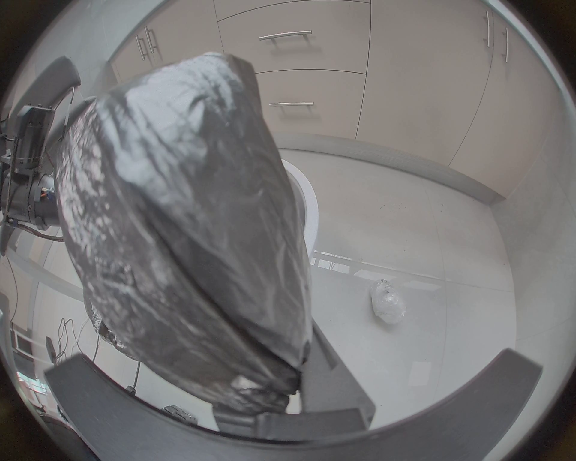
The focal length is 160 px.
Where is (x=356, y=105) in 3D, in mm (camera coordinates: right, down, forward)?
(213, -389, 379)

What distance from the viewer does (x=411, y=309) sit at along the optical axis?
0.28 m

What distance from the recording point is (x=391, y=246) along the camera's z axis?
1.232 ft

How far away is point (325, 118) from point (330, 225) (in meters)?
0.37

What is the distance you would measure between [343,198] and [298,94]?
0.38 meters

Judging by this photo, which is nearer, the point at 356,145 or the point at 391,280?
the point at 391,280

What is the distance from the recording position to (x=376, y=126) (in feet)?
1.34

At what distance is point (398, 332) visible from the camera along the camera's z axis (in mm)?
262

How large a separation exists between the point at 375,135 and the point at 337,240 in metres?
0.39

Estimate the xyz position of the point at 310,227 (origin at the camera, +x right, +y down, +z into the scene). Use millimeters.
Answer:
(19, -3, 136)

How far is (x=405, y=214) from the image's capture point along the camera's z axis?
1.402ft

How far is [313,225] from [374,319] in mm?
302

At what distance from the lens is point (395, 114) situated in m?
0.35

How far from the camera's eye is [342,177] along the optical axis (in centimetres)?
53.4

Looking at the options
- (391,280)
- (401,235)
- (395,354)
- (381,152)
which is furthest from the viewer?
(381,152)

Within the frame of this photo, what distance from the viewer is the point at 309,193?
182mm

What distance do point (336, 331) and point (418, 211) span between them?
46.4 centimetres

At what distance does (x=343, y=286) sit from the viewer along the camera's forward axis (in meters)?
0.34

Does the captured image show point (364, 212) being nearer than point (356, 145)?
Yes

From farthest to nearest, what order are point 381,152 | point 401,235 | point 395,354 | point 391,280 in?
point 381,152 → point 401,235 → point 391,280 → point 395,354

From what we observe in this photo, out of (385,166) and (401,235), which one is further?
(385,166)

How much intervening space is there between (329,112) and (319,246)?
0.44 m

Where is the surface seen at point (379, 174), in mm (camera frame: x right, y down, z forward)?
(360, -219, 535)
